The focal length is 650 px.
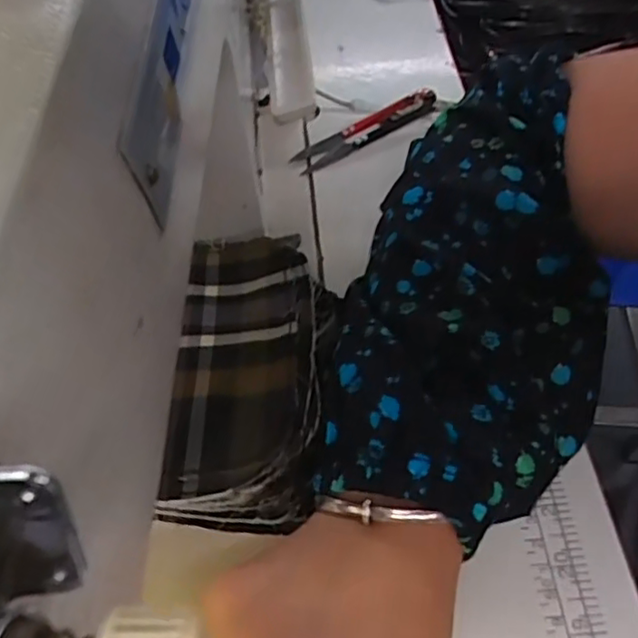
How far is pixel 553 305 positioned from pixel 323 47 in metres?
0.542

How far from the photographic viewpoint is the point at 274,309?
30.7cm

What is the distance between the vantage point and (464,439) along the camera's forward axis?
9.35 inches

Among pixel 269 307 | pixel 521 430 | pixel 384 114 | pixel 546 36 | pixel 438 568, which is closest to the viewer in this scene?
pixel 438 568

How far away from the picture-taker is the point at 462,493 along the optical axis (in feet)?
0.756

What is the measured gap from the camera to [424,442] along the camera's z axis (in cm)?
23.7

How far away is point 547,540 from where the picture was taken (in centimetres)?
27.4

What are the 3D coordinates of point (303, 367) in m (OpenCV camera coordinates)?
(-0.007, 0.022, 0.288)

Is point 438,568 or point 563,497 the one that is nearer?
point 438,568

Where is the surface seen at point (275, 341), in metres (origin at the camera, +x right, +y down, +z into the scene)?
(-0.020, 0.010, 0.299)

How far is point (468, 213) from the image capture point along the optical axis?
28.1 cm

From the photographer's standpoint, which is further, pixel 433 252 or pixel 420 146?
pixel 420 146

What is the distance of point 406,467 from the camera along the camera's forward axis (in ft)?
0.763

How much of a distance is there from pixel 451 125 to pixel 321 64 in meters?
0.505

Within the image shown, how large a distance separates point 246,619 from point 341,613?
29 mm

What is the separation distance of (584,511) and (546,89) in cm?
19.2

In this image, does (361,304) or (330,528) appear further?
(361,304)

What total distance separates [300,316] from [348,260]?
0.242 ft

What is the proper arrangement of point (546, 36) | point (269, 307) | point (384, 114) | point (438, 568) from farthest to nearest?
point (546, 36) → point (384, 114) → point (269, 307) → point (438, 568)

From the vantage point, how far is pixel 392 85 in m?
0.826

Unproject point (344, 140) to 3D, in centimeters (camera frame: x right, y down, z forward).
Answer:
(1.7, -11.6, 42.3)

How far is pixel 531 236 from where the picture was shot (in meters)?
0.282

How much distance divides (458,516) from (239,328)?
13.4 centimetres
